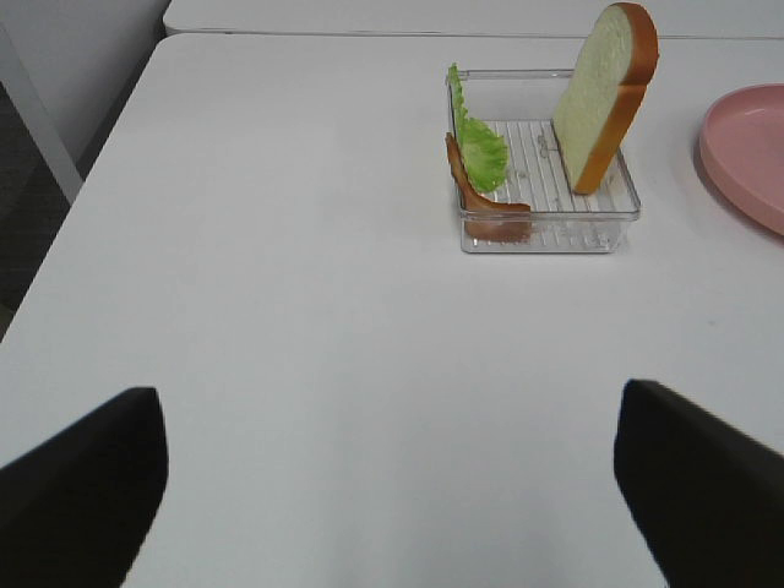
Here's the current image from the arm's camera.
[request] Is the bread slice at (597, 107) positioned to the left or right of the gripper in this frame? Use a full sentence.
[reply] From the hand's current position, the bread slice at (597, 107) is to the right.
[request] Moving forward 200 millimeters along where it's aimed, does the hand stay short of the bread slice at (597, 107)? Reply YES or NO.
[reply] YES
